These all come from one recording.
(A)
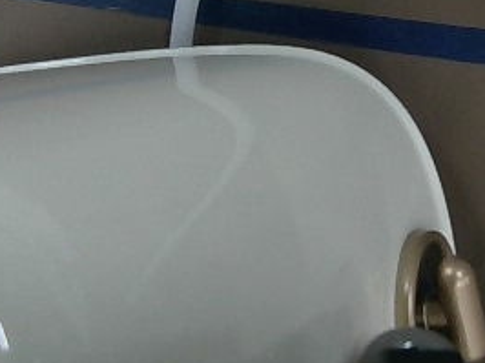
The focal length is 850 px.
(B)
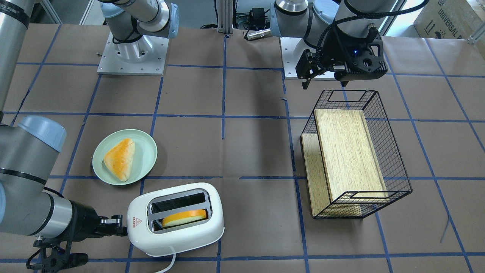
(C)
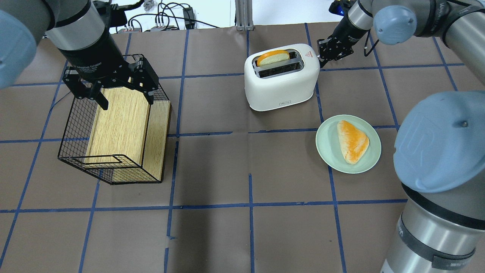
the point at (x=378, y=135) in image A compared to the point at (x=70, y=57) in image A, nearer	the point at (x=378, y=135) in image A
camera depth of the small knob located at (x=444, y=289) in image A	7.8 inches
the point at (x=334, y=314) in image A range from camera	6.7 inches
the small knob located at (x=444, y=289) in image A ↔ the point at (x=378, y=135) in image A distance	1.6 inches
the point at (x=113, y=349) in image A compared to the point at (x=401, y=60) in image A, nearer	the point at (x=113, y=349) in image A
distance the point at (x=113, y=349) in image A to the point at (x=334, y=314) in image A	2.1 inches
